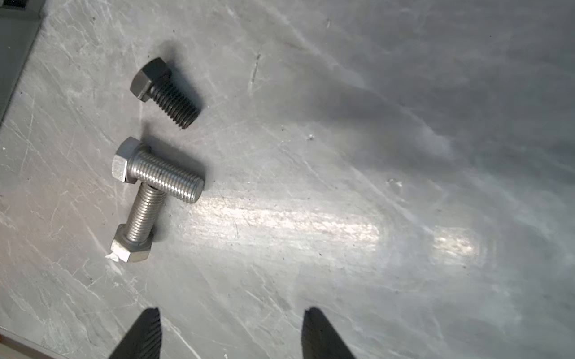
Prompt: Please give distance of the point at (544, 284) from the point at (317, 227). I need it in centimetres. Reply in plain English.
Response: The 3D distance between the point at (544, 284) and the point at (317, 227) comes to 8.8cm.

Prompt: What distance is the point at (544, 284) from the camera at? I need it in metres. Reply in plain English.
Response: The estimated depth of the point at (544, 284) from the camera is 0.144m.

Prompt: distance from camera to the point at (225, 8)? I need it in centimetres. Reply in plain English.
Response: Seen from the camera, the point at (225, 8) lies at a depth of 13.5cm.

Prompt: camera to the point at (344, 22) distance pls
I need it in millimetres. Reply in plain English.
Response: In this image, the depth of the point at (344, 22) is roughly 127mm.

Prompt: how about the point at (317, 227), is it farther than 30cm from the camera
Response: no

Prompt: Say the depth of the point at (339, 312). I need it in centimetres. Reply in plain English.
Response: The distance between the lens and the point at (339, 312) is 17.4cm.

